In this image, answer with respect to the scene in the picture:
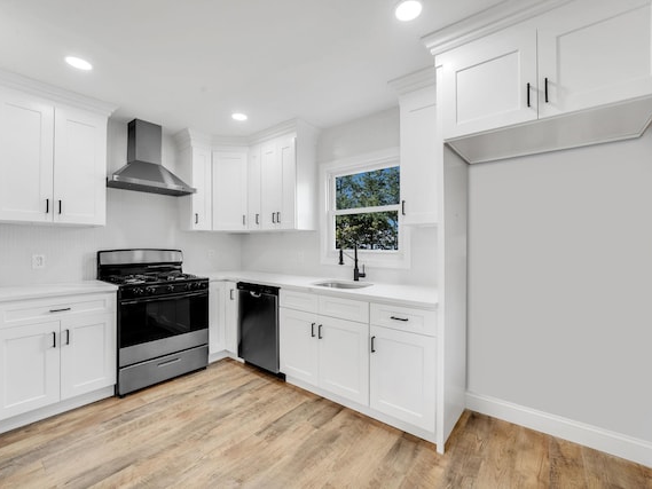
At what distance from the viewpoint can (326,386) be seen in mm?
2582

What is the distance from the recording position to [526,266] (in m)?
2.20

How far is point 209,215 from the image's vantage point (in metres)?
3.66

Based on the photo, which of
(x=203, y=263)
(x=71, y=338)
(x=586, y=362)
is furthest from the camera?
(x=203, y=263)

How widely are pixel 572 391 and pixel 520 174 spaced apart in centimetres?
150

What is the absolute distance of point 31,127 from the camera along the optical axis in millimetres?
2500

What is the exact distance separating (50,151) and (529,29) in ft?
11.5

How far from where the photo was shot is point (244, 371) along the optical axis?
10.6 feet

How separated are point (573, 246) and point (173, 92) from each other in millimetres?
3305

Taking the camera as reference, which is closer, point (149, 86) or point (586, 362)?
point (586, 362)

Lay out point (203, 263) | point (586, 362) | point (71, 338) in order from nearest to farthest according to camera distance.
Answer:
point (586, 362), point (71, 338), point (203, 263)

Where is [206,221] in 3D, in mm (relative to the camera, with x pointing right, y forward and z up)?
(-1382, 3641, 266)

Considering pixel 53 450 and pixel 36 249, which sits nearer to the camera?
pixel 53 450

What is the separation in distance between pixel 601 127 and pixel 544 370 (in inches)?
62.5

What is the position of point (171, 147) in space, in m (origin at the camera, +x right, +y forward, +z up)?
(-1.83, 3.72, 1.16)

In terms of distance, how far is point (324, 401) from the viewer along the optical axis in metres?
2.62

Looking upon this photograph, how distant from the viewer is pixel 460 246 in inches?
88.8

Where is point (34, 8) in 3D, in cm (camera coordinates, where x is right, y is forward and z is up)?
(-161, 175, 130)

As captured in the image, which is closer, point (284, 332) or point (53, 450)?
point (53, 450)

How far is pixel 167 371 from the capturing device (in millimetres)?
2961

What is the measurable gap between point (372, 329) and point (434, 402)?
1.99ft

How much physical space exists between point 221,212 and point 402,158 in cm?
226

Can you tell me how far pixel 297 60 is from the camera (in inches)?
86.9
